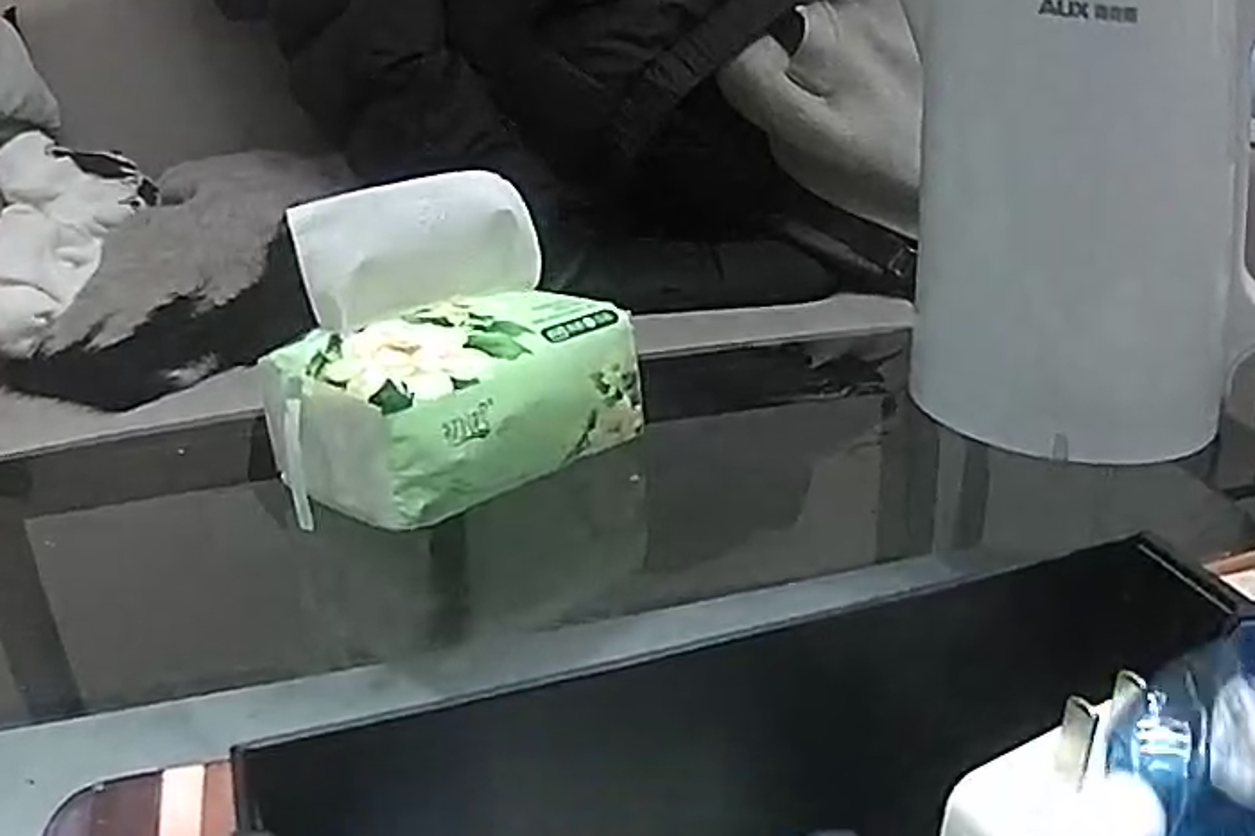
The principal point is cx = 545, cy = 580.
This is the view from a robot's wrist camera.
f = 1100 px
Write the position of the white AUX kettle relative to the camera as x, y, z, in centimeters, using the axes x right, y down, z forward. (20.1, -15.1, 35.8)
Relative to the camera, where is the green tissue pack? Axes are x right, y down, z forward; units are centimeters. (-3.1, -6.1, 36.7)
